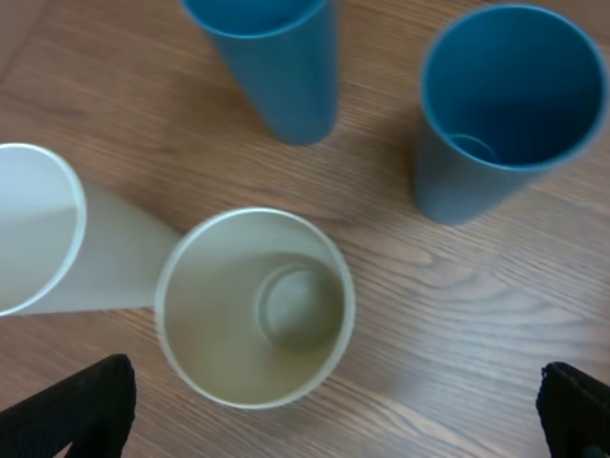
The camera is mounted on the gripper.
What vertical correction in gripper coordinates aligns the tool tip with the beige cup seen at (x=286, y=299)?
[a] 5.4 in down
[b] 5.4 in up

a

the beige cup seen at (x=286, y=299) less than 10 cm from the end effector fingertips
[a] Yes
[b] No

b

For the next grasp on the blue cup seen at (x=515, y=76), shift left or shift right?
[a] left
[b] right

b

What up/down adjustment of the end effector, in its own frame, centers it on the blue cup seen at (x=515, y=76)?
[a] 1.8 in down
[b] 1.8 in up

b

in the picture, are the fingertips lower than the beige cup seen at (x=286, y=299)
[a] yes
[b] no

a

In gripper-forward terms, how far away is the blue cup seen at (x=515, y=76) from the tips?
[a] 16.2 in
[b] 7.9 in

b

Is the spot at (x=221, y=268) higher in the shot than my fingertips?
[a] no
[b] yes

b

